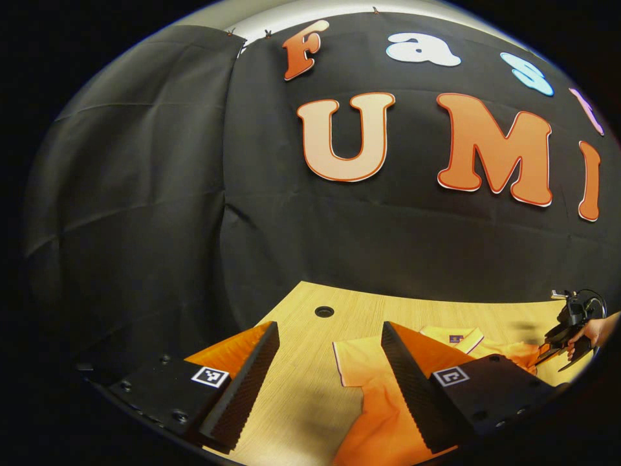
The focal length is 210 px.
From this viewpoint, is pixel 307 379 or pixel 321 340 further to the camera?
pixel 321 340

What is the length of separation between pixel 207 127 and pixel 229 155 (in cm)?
16.2

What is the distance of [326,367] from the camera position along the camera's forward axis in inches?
13.97

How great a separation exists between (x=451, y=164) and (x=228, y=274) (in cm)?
85.5

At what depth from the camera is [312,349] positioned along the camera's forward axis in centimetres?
42.0

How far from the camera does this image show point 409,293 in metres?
0.61

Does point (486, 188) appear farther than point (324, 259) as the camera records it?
No

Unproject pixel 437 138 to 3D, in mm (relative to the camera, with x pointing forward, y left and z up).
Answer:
(420, -330, 292)

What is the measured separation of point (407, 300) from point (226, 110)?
1.04m

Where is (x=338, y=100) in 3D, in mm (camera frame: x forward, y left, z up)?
(510, -75, 462)

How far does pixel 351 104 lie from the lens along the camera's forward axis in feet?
1.61

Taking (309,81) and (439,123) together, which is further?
(309,81)

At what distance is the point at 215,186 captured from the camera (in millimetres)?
676

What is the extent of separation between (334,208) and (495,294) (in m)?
0.66

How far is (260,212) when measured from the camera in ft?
2.32

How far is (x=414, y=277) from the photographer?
587 mm

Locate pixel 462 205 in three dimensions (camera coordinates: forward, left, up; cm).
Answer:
(45.1, -41.2, 8.9)

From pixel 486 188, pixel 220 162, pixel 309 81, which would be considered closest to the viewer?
pixel 486 188

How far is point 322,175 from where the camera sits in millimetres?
611

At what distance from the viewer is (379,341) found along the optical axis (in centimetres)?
42.5

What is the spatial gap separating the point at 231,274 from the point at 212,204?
30.9 cm

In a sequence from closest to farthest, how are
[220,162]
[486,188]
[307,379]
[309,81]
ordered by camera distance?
[307,379] < [486,188] < [309,81] < [220,162]

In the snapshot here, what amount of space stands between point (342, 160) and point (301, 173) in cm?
14.0
